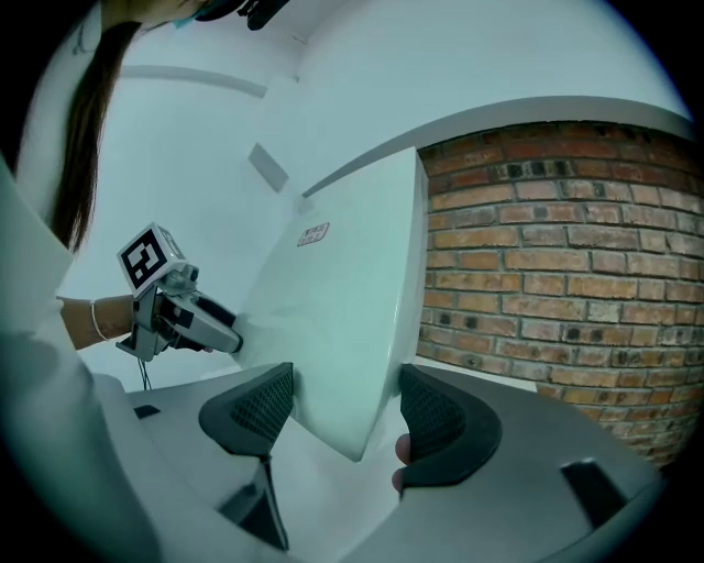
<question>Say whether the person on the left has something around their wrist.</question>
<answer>Yes, a thin band</answer>
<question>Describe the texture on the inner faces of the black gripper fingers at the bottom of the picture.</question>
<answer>A raised crosshatched grid</answer>
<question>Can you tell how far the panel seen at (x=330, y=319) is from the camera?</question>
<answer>Around 10.2 centimeters</answer>
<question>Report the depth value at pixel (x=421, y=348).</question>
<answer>Around 51.1 centimeters</answer>
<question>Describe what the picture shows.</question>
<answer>A fisheye view past black gripper fingers shows a large, pale, glossy board-like object with a small red marking, a person on the left with a second gripper device bearing a cube marker, and a brick wall on the right.</answer>
